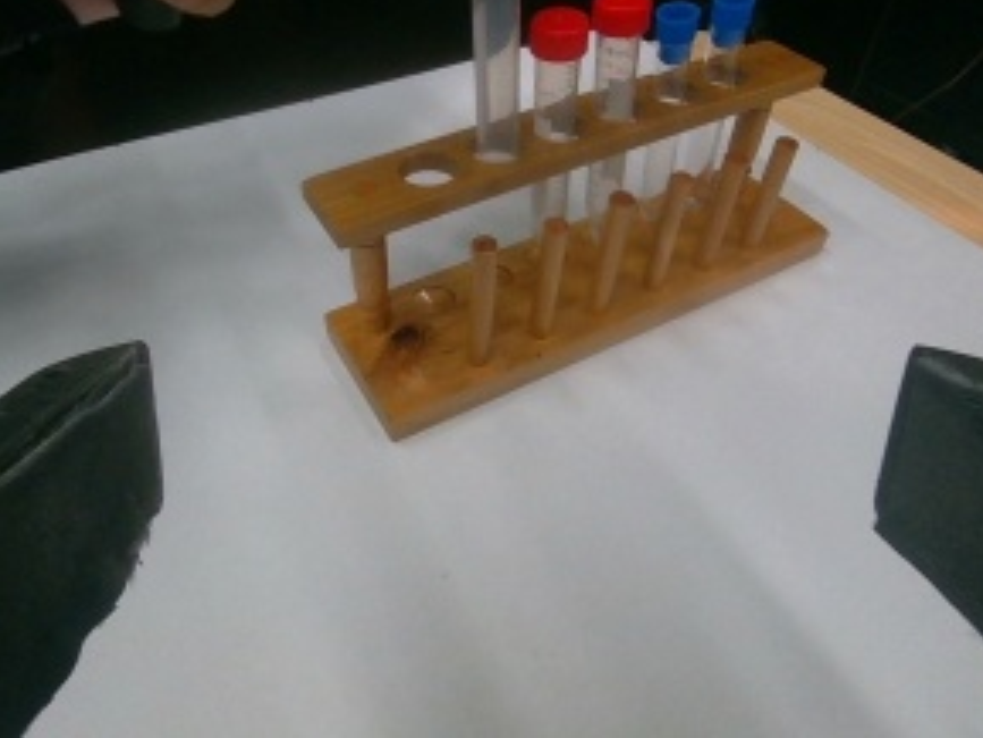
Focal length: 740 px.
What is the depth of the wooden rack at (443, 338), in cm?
32.3
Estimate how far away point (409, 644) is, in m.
0.236
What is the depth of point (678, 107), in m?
0.308
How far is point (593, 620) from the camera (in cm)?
24.1
